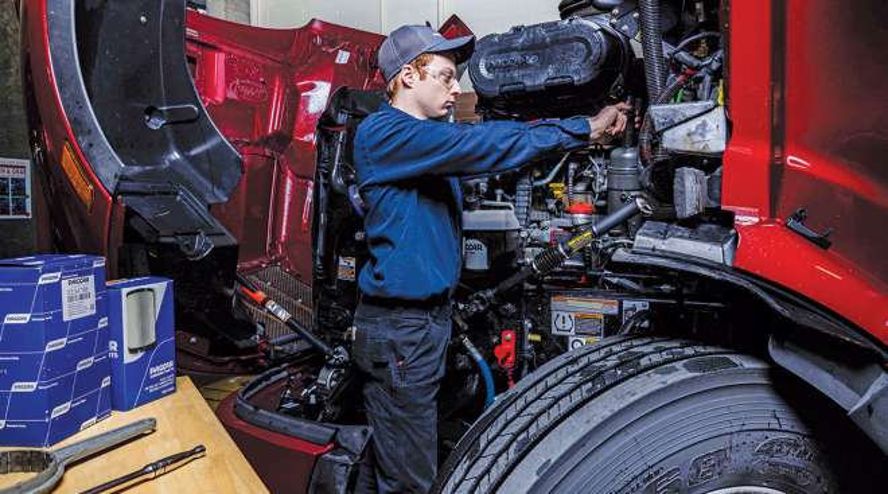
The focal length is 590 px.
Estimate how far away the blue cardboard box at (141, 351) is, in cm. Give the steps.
Endpoints: (140, 277), (144, 405)
Physical span ≈ 29.4 cm
Span in pixels = √((144 - 140)² + (405 - 277)²) = 128 px
Depth = focal length × physical span / span in pixels = 590 × 29.4 / 128 = 135.5 cm
